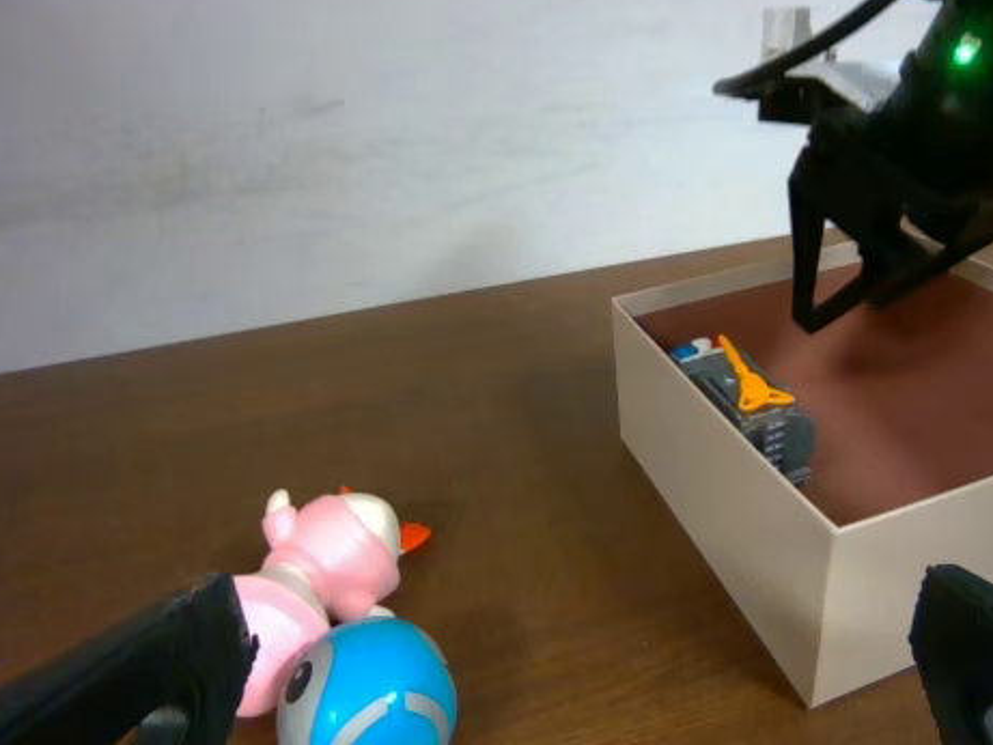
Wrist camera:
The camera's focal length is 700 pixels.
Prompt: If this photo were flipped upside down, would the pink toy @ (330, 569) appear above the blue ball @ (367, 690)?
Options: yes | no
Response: no

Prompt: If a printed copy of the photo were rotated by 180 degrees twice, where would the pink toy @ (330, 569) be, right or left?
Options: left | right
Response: left

